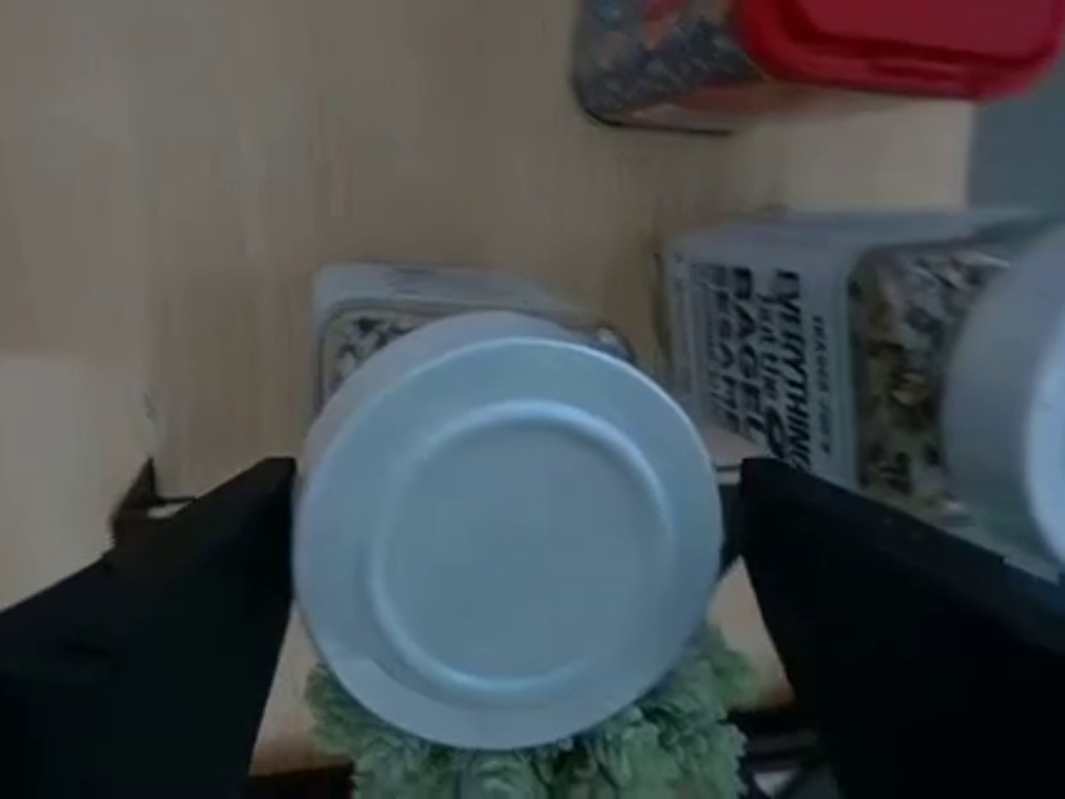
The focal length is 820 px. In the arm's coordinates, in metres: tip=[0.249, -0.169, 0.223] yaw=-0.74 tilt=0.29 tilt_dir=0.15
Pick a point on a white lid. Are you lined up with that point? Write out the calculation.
White lid: pixel (504, 544)
Going straight down, the gripper lands at: (519, 490)
Gap right in the image: about -0.008 m
Gap up in the image: about 0.002 m
Image right, in the arm's axes = (cos(yaw), sin(yaw)) = (cos(-0.74), sin(-0.74)) = (0.738, -0.674)
Image up, in the arm's axes = (-sin(yaw), cos(yaw)) = (0.674, 0.738)
Move = gap right * image right + gap up * image up = -0.008 * (0.738, -0.674) + 0.002 * (0.674, 0.738) = (-0.005, 0.007) m
Target = tip + move = (0.249, -0.169) + (-0.005, 0.007) = (0.244, -0.162) m
Length of the move = sqrt((-0.005)^2 + 0.007^2) = 0.009 m
Lined up (within 0.02 m)? 0.009 < 0.02, so yes
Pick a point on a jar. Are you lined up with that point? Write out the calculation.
Jar: pixel (973, 359)
Going straight down, the gripper lands at: (519, 490)
Gap right in the image: about 0.050 m
Gap up in the image: about 0.020 m
Image right, in the arm's axes = (cos(yaw), sin(yaw)) = (cos(-0.74), sin(-0.74)) = (0.738, -0.674)
Image up, in the arm's axes = (-sin(yaw), cos(yaw)) = (0.674, 0.738)
Move = gap right * image right + gap up * image up = 0.050 * (0.738, -0.674) + 0.020 * (0.674, 0.738) = (0.050, -0.019) m
Target = tip + move = (0.249, -0.169) + (0.050, -0.019) = (0.299, -0.188) m
Length of the move = sqrt(0.050^2 + (-0.019)^2) = 0.053 m
Lined up (within 0.02 m)? 0.053 >= 0.02, so no
